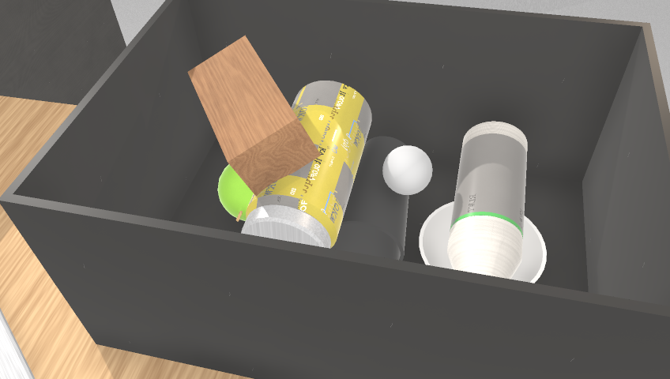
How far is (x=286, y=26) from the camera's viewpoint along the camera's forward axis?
1.677ft

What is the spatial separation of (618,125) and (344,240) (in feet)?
0.78

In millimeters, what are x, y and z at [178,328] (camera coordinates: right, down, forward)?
(-109, 97, 408)

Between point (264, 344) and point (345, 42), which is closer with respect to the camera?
point (264, 344)

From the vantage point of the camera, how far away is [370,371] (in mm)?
385

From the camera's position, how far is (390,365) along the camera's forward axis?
0.37m

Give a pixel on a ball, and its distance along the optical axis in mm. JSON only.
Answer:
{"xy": [407, 170], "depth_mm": 453}

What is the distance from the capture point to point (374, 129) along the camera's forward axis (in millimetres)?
572

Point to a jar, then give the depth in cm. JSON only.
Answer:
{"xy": [323, 179], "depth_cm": 42.0}

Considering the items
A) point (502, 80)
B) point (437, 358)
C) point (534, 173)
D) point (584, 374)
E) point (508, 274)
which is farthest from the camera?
point (534, 173)

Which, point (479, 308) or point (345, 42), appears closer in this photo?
point (479, 308)

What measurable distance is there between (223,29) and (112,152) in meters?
0.16

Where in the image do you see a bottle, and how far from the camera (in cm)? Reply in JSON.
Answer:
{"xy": [489, 201], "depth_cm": 44.4}

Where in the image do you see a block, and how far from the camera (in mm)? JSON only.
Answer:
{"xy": [251, 117], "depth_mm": 405}

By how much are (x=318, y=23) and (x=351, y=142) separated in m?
0.12

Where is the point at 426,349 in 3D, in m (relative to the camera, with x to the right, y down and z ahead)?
(0.054, 0.094, 0.347)

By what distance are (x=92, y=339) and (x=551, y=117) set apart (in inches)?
16.75

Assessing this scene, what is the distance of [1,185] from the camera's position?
590 mm

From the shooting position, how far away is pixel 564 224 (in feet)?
1.72

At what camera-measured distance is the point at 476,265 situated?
42.1 cm

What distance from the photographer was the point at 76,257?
367 millimetres
